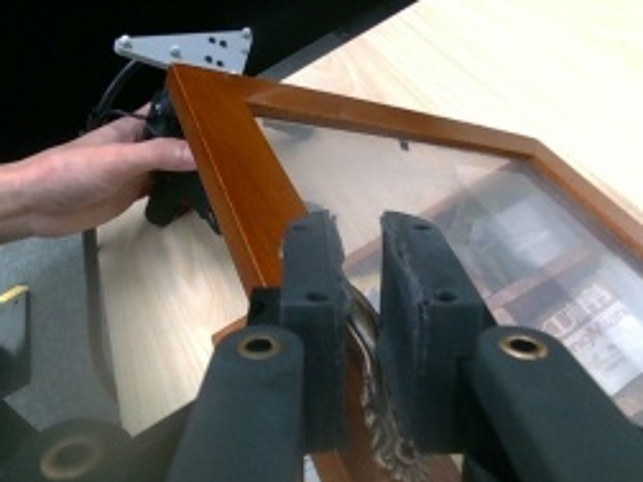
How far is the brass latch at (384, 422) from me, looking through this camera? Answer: approximately 99 mm
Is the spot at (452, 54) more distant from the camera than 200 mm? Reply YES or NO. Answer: YES
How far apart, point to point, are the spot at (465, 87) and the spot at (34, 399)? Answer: approximately 1371 mm
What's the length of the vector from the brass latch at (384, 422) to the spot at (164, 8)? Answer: approximately 712 mm
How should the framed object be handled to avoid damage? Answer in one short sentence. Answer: Hold it by its solid frame and avoid pressing on the clear panel.
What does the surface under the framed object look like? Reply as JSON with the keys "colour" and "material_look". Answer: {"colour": "pale beige", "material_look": "light wood grain"}
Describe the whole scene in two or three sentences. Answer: Dark gripper jaws with brass-coloured rings reach towards an ornate metal piece on a reddish-brown wooden frame with a clear panel. On the left, a person's hand holds a black device beside the frame, with a silver-grey plate with holes nearby. A pale wood-grain surface lies beneath, and the top left background is dark.
